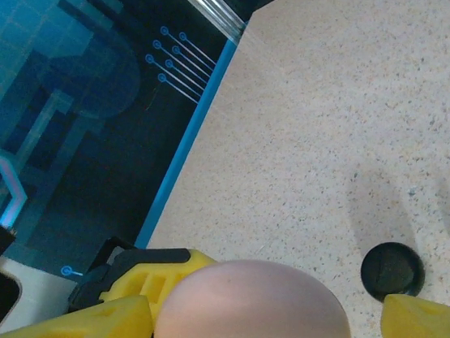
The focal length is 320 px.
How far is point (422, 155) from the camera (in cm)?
28.9
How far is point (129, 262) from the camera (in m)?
0.13
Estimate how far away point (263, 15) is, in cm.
67.5
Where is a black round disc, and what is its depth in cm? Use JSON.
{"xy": [392, 269], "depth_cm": 24.4}
